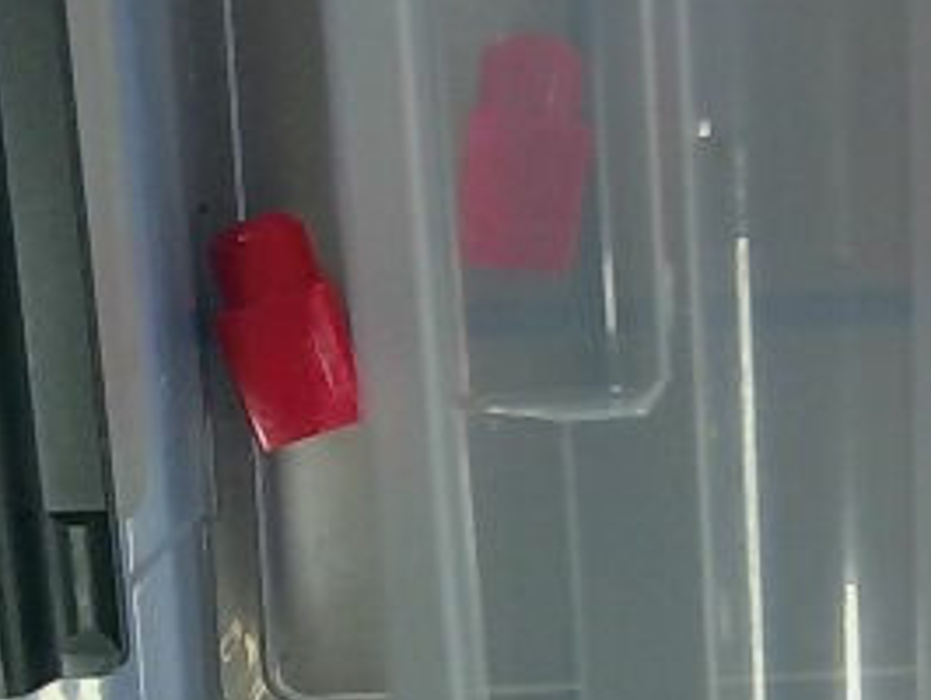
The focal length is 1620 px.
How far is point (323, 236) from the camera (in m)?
0.435
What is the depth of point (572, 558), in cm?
45.6
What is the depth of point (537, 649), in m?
0.462
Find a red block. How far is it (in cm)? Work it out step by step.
Location: (281, 327)
Edges: (246, 221), (317, 433)
Size in the image = √((317 - 246)² + (433 - 221)²) = 224 px
Physical size ≈ 5.6 cm
Depth = focal length · physical size / size in the image = 1620 · 5.6 / 224 = 40.5 cm
